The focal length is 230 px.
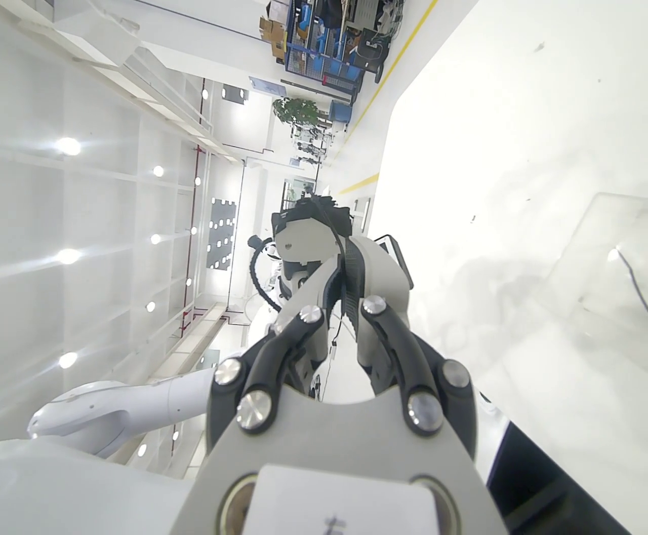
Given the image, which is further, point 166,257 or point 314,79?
point 166,257

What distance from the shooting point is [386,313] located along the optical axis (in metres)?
0.084

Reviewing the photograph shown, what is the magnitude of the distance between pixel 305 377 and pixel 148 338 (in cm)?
781.2

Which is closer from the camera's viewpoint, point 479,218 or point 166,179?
point 479,218

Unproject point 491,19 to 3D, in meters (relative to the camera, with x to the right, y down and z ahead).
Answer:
(0.232, -0.361, 0.353)

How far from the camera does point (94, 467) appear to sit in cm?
31.2

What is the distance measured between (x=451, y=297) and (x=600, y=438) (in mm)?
191

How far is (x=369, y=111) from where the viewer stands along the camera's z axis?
3.692 m

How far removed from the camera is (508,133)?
29.0 centimetres

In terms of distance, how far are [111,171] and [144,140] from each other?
1129 mm

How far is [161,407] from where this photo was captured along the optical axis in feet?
1.493

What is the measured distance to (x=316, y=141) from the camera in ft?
20.783

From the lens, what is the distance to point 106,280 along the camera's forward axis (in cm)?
460.6

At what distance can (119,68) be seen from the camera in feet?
12.799

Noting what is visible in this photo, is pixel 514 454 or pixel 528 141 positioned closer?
pixel 528 141

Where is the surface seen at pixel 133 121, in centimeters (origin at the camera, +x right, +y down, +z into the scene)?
(-451.7, -275.4, 486.0)

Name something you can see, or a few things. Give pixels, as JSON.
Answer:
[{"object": "zip tie", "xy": [338, 237]}]

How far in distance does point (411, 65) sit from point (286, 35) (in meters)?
3.011
